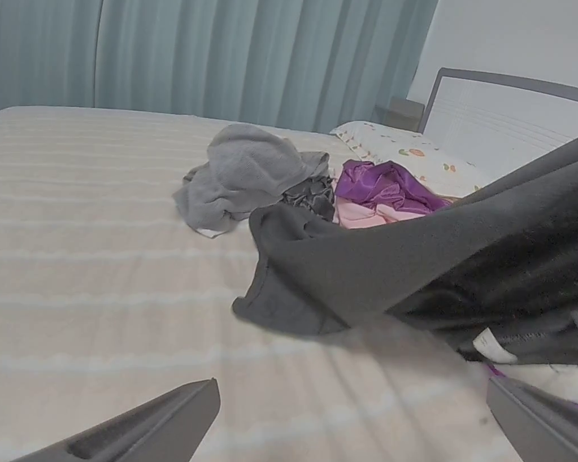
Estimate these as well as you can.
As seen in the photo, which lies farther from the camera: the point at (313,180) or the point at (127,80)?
The point at (127,80)
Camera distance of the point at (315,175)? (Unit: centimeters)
56.3cm
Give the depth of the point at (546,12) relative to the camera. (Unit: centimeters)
60.5cm
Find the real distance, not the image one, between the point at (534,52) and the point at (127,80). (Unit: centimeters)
177.4cm
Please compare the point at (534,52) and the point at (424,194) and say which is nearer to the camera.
The point at (424,194)
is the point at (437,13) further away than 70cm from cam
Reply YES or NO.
YES
